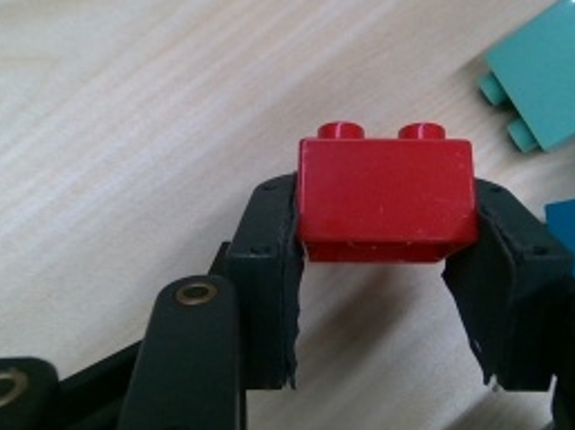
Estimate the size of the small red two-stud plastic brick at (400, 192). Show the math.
True size ≈ 3.2 cm
Opposite edges: (296, 192), (475, 192)
Size in the image = 475 - 296 = 179 px
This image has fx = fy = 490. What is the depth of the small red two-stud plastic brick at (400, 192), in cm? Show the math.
Distance = focal length · true size / size in the image = 490 · 3.2 / 179 = 8.8 cm
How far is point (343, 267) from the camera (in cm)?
12.4
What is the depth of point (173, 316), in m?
0.066
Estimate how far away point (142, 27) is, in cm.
13.9
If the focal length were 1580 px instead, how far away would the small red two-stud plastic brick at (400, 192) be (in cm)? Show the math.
Distance = focal length · true size / size in the image = 1580 · 3.2 / 179 = 28.2 cm
